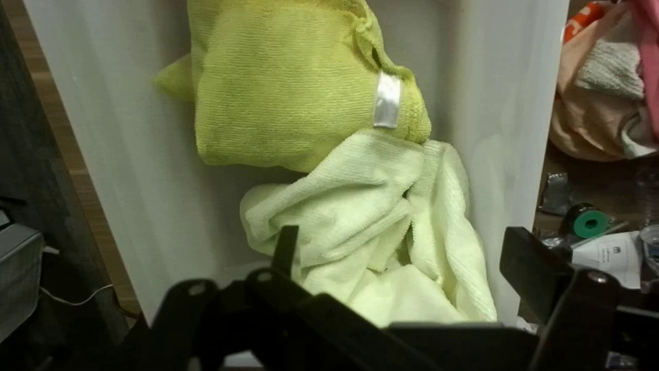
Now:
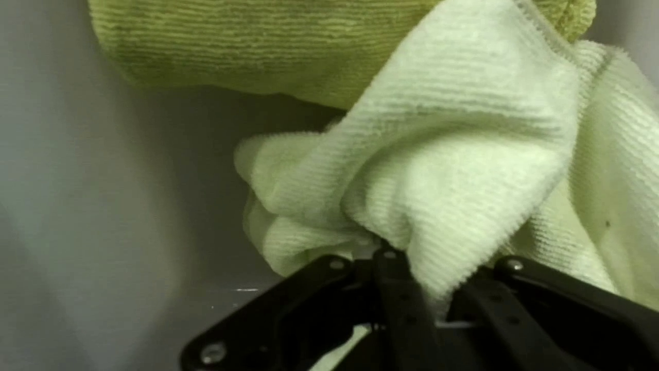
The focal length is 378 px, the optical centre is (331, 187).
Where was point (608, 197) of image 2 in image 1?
[440, 218]
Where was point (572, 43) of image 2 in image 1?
[419, 143]
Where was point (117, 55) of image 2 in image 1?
[205, 155]
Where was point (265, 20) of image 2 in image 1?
[269, 142]
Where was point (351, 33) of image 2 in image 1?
[308, 146]
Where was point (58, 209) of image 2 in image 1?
[167, 222]
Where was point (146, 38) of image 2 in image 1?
[218, 149]
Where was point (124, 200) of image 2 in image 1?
[193, 216]
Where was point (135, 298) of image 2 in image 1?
[196, 271]
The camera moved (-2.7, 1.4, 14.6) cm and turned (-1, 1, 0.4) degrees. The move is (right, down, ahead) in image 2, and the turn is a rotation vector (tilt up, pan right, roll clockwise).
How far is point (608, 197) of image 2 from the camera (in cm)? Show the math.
Match in image 1: (440, 218)
Lens distortion: small
Without the rotation = (440, 218) rotated by (1, -1, -0.4) degrees = (433, 210)
Shift in x = 433 - 608 = -175 px
Pixels from centre = 433 - 331 = 102 px
Depth = (focal length * move right - pixels from centre * move ahead) / shift = (378 * (-2.7) - 102 * 14.6) / (-175) = (-1020.6 - 1489.2) / (-175) = -2509.8 / (-175) = 14.3 cm
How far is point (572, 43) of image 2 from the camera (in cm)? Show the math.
Match in image 1: (419, 143)
Lens distortion: small
Without the rotation = (419, 143) rotated by (1, -1, -0.4) degrees = (412, 136)
Shift in x = 412 - 572 = -160 px
Pixels from centre = 412 - 331 = 81 px
Depth = (focal length * move right - pixels from centre * move ahead) / shift = (378 * (-2.7) - 81 * 14.6) / (-160) = (-1020.6 - 1182.6) / (-160) = -2203.2 / (-160) = 13.8 cm
